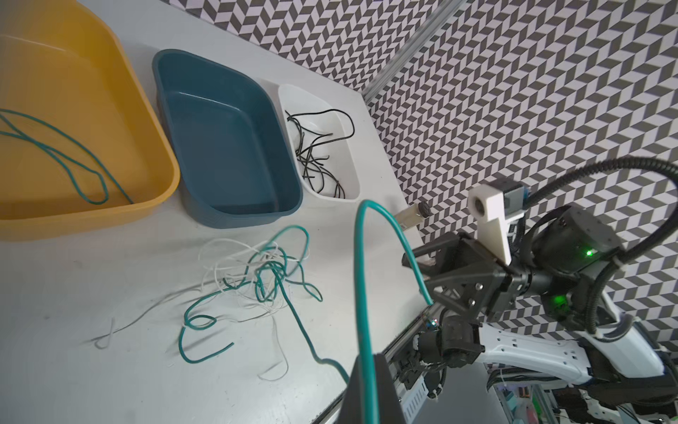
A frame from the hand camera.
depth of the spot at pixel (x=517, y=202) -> 249 mm.
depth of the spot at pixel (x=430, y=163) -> 781 mm.
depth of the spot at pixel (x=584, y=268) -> 261 mm.
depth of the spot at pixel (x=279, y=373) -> 343 mm.
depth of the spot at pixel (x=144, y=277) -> 282 mm.
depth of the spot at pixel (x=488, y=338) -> 439 mm.
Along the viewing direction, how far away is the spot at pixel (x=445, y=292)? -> 272 mm.
